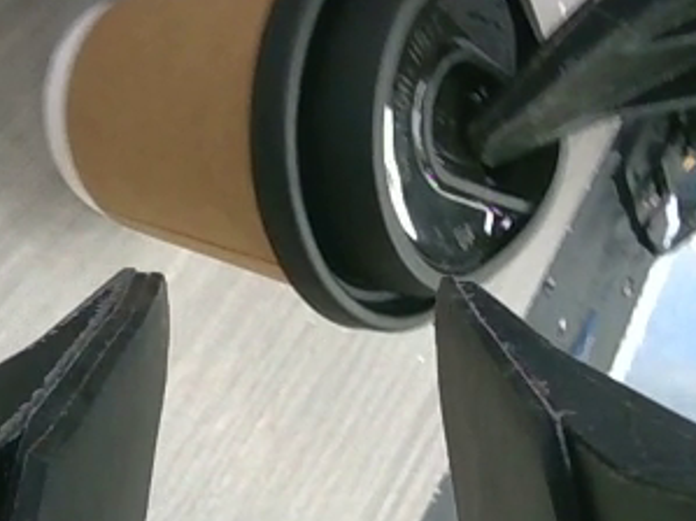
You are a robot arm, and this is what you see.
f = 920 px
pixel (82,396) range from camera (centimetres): 9.5
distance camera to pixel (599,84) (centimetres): 18.3
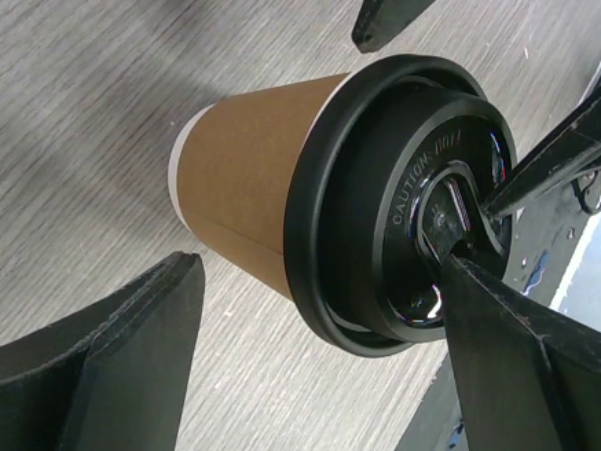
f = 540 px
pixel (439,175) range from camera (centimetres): 14.0
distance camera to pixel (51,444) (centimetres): 7.2
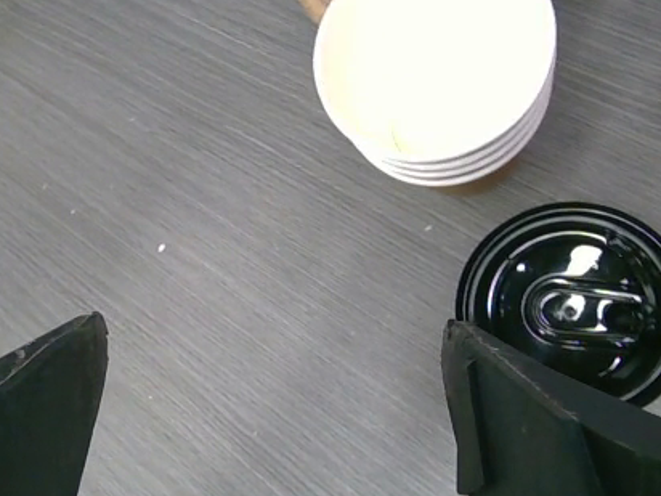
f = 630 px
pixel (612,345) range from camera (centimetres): 26.7
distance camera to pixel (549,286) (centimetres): 27.8
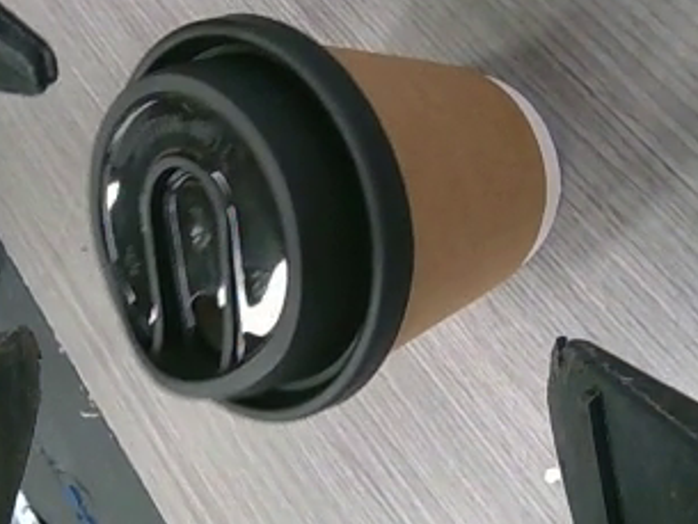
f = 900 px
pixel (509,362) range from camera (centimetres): 26.7
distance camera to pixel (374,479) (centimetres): 31.3
